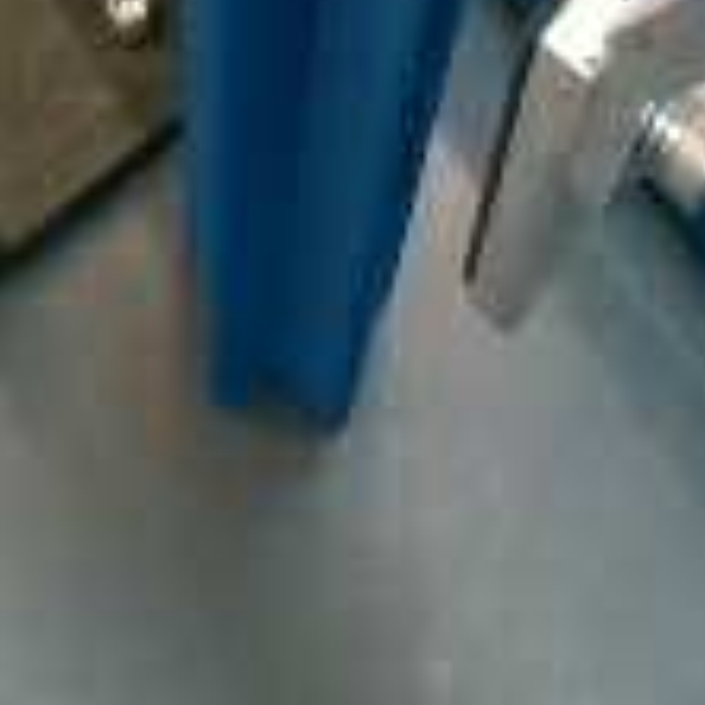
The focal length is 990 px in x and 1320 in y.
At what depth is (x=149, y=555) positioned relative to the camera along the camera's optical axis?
0.182 m

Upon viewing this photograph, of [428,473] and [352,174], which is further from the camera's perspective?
[428,473]

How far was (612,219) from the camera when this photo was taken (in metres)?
0.220

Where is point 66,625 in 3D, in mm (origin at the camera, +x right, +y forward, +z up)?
(-51, 176, -36)

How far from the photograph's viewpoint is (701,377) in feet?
0.687

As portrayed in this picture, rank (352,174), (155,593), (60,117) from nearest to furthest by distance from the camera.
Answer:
(352,174)
(155,593)
(60,117)

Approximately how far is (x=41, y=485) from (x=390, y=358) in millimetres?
70

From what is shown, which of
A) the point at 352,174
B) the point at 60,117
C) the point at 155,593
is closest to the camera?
the point at 352,174

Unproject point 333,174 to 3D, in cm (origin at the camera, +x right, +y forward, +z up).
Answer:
(-0.3, 14.5, 2.0)

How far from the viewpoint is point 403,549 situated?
0.620ft

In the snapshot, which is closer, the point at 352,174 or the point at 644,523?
the point at 352,174

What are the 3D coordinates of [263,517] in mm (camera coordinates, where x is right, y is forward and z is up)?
(-17, 187, -23)

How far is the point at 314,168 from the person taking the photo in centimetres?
14.8

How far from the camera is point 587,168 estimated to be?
0.393ft

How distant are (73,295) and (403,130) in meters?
0.091

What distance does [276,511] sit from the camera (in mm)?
188

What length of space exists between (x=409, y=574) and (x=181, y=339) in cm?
5.5

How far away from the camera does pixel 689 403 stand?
207 millimetres

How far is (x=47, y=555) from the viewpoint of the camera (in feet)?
0.588

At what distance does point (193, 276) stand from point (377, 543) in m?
0.054

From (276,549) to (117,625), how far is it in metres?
0.030
